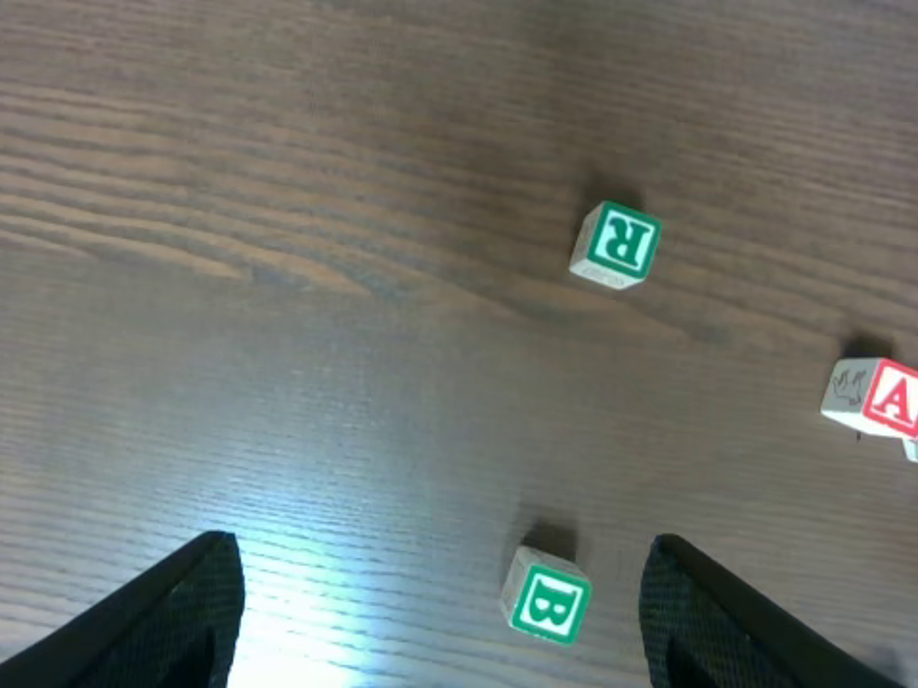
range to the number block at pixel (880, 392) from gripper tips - 281 millimeters.
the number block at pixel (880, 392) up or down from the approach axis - Down.
